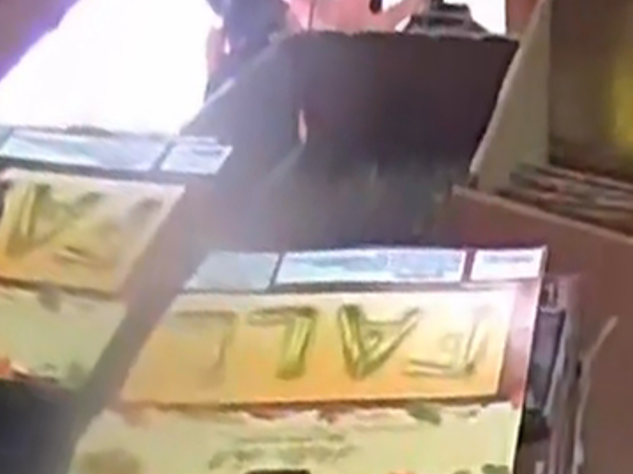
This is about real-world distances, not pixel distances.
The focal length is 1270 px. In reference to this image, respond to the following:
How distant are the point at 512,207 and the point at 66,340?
49.0 centimetres

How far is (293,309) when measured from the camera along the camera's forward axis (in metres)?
0.60

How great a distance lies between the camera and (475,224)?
0.98m

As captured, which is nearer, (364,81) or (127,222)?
(127,222)

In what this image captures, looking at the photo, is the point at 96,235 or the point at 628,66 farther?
the point at 628,66

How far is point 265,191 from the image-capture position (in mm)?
1578

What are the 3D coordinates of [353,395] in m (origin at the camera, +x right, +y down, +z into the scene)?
(0.016, 0.067, 0.539)

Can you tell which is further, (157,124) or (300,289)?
(157,124)

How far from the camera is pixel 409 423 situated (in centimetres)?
51.8

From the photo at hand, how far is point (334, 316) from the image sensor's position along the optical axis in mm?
586

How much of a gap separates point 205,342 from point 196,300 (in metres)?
0.03

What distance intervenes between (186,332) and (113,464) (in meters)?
0.08

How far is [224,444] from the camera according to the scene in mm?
538

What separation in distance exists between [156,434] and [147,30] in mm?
1234

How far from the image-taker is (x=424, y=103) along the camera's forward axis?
5.079ft

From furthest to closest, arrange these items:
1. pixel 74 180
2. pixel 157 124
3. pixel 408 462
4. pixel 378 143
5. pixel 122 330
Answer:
1. pixel 157 124
2. pixel 378 143
3. pixel 74 180
4. pixel 122 330
5. pixel 408 462

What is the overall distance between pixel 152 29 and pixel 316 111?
30.1cm

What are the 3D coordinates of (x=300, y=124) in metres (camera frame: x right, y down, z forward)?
(-0.018, -0.135, 1.549)

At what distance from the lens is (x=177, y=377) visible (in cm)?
57.4

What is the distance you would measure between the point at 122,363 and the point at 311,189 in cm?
101.8

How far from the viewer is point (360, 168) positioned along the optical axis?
60.74 inches

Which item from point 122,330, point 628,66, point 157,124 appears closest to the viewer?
point 122,330

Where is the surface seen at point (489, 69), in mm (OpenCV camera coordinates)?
(206, -200, 1513)
